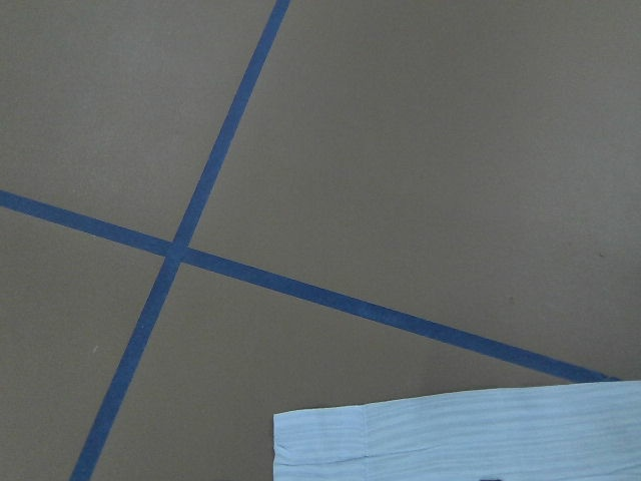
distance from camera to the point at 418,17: 14.1 inches.
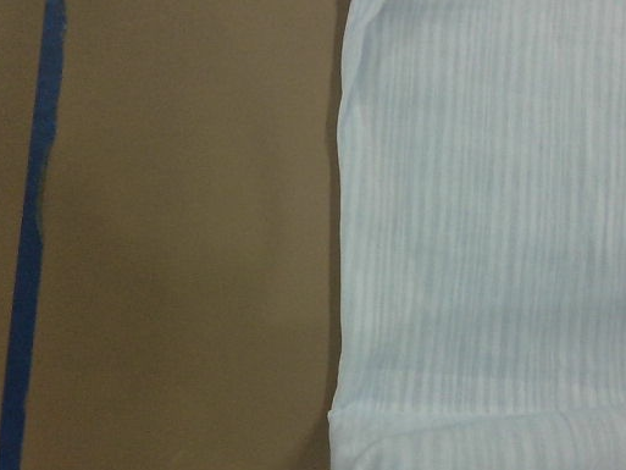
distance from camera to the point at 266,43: 9.3 inches.
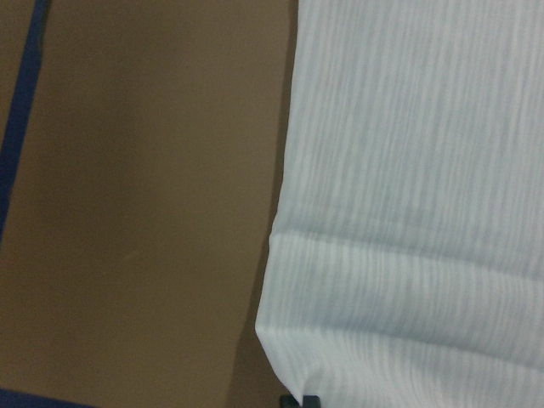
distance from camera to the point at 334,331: 7.4 inches.
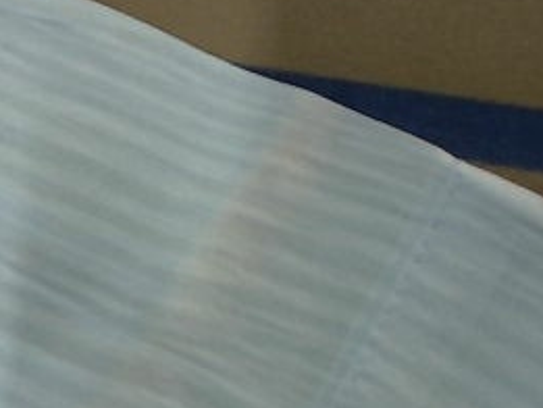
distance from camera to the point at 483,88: 6.0 inches.
